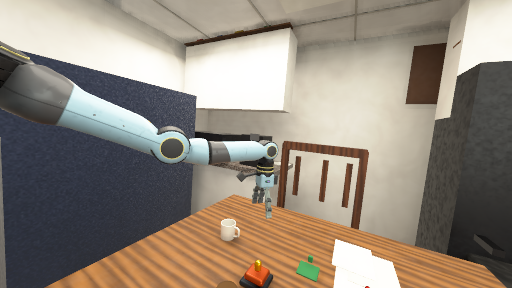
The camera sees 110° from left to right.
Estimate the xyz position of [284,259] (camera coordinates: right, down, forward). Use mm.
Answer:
(139, 564, 890)

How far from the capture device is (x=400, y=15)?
6.456 feet

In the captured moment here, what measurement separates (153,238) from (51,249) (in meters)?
0.927

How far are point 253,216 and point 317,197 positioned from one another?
186.6cm

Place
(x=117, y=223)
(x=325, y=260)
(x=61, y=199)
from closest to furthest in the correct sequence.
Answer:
(x=325, y=260) → (x=61, y=199) → (x=117, y=223)

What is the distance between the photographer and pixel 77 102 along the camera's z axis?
37.8 centimetres

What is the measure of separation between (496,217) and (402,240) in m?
1.347

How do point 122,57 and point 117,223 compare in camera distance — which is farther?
point 122,57

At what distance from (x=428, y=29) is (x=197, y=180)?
3.476 meters

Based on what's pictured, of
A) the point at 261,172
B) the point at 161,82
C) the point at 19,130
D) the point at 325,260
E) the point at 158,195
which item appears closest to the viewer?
the point at 261,172

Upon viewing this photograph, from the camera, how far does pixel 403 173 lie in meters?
2.341

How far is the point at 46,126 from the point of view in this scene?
3.821 ft

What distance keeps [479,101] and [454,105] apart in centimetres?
28.6

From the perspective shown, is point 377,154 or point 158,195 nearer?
point 158,195

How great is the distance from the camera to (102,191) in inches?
57.99

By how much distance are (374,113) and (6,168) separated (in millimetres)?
3393

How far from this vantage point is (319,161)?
281.7 cm

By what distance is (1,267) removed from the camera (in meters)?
1.138

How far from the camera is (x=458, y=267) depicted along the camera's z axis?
0.933 meters

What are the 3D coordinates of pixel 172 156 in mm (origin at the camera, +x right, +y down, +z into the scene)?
(-219, 33, 477)

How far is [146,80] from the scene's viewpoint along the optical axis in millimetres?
2636

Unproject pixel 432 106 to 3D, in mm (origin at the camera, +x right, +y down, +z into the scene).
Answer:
(2119, -450, 2188)

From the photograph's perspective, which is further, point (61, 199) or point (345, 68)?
point (345, 68)
